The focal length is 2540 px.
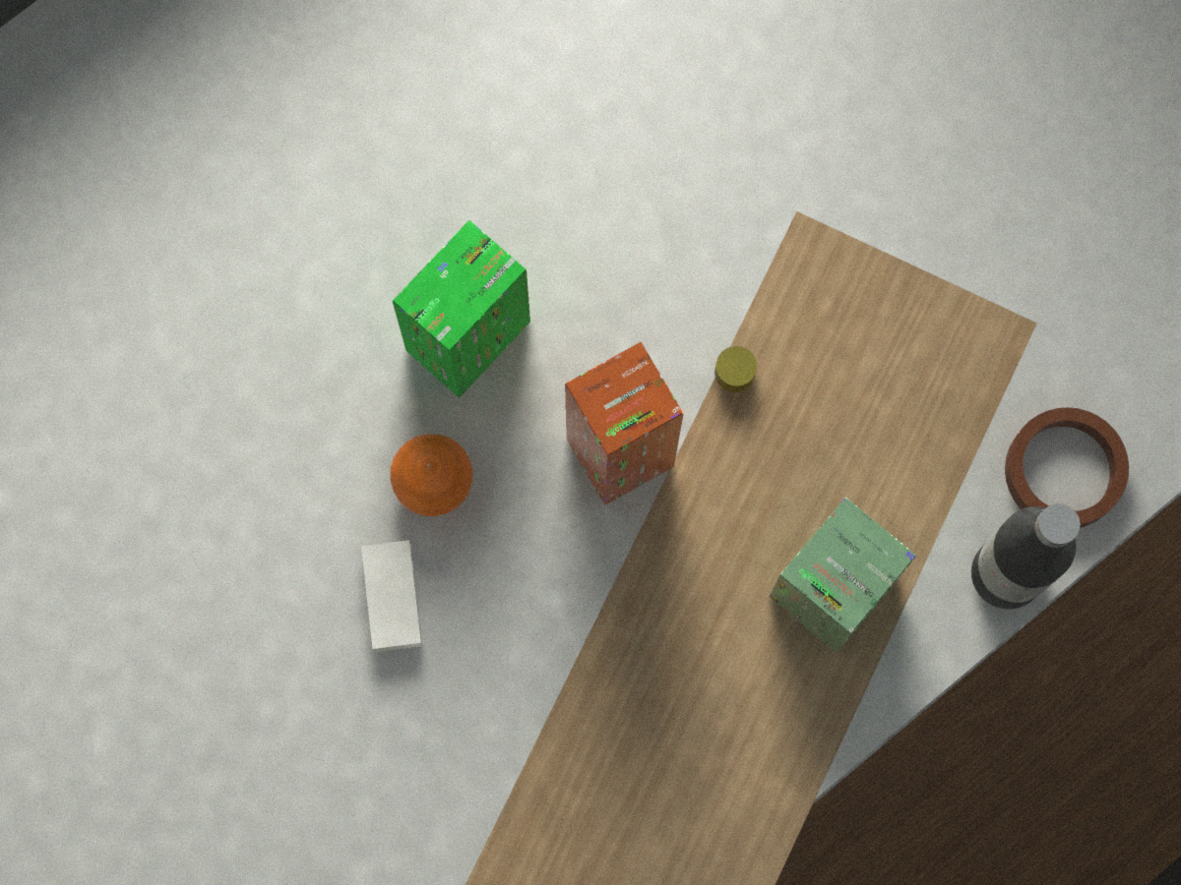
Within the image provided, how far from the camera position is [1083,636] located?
3005 mm

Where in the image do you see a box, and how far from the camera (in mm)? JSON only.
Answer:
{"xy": [464, 308], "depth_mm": 1960}

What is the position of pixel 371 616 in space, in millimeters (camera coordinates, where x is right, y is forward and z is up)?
(-177, 2051, -140)

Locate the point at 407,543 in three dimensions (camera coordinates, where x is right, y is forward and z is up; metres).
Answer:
(-0.149, 2.063, -0.082)

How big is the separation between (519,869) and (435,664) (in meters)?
0.179

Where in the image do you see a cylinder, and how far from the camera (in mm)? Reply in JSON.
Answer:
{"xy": [735, 369], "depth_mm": 2091}

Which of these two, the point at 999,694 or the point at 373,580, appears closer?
the point at 373,580

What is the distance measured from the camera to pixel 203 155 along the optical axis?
2154 mm

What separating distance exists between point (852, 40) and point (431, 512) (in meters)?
0.550

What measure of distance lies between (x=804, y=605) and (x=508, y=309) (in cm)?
33.2

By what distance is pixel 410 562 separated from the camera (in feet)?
6.758

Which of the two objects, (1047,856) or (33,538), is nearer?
(33,538)

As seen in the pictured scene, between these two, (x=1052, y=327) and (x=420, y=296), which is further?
(x=1052, y=327)

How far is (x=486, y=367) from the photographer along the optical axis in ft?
6.924

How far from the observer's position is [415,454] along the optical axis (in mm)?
2040

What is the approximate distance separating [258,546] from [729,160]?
514 millimetres

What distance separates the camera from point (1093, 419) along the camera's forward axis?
2084mm

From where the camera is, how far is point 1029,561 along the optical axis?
1917 millimetres

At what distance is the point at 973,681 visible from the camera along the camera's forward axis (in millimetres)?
2993
